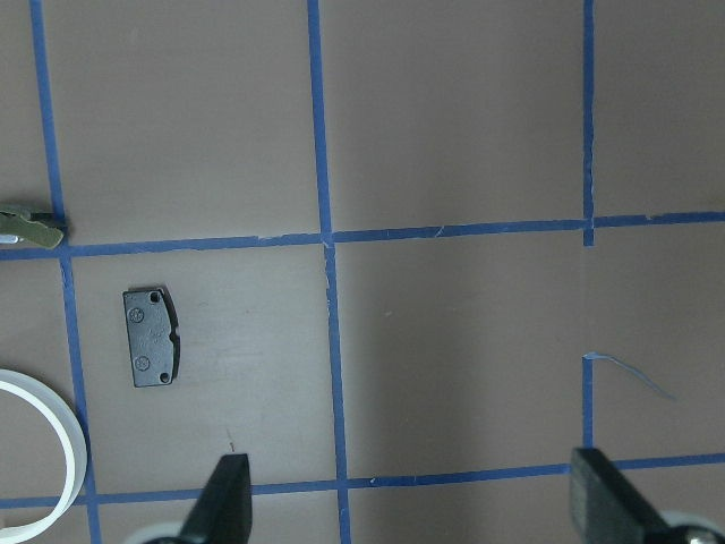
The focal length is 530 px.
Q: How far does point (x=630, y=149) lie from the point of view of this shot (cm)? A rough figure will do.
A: 48 cm from the camera.
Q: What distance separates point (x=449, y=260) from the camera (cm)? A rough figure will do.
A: Roughly 49 cm from the viewpoint.
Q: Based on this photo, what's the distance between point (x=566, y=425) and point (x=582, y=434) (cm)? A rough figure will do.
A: It comes to 2 cm.
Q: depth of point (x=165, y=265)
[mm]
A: Roughly 479 mm.
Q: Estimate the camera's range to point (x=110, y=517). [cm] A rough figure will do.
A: Around 51 cm.
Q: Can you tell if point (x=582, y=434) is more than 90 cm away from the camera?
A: No.
